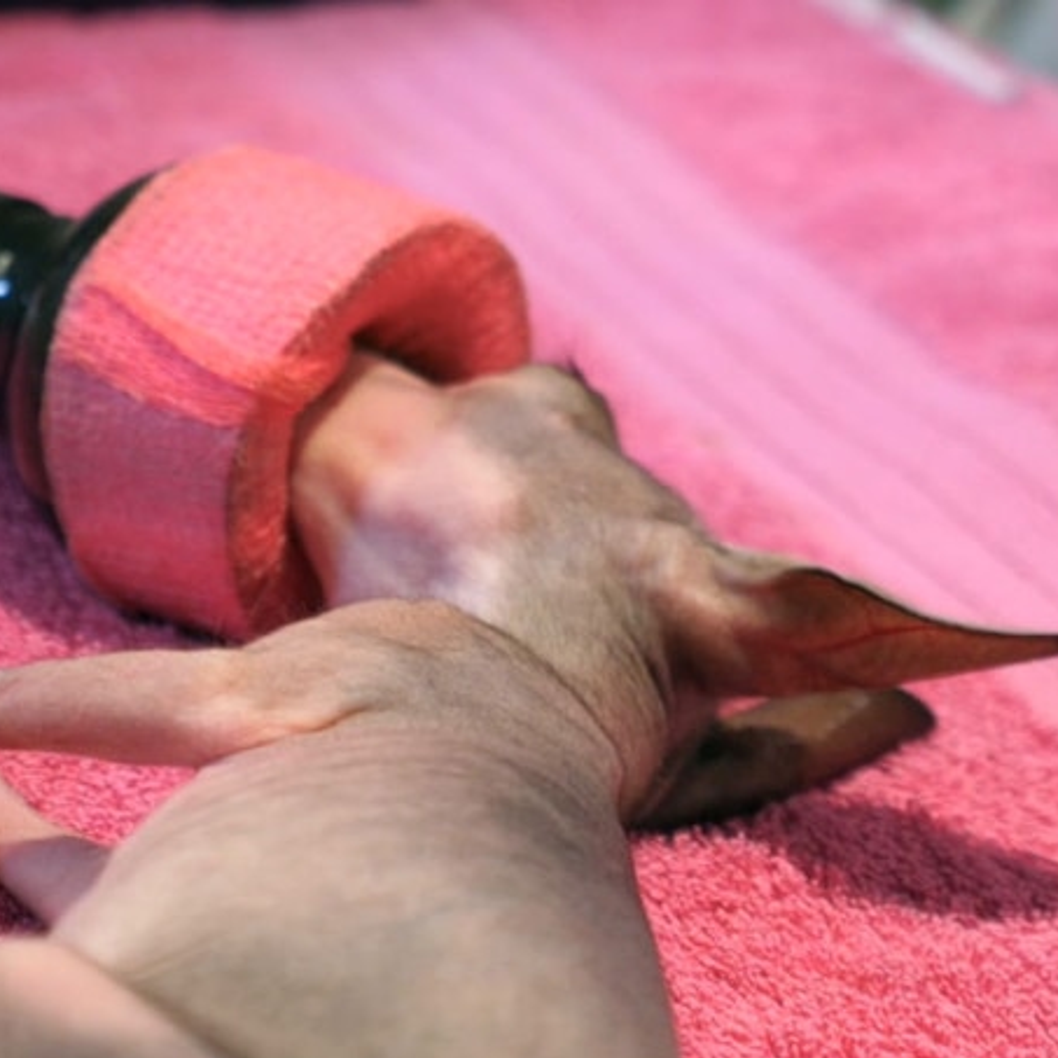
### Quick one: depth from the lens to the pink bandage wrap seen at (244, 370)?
I'd estimate 38.7cm.

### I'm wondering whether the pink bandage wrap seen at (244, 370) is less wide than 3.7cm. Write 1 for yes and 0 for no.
0

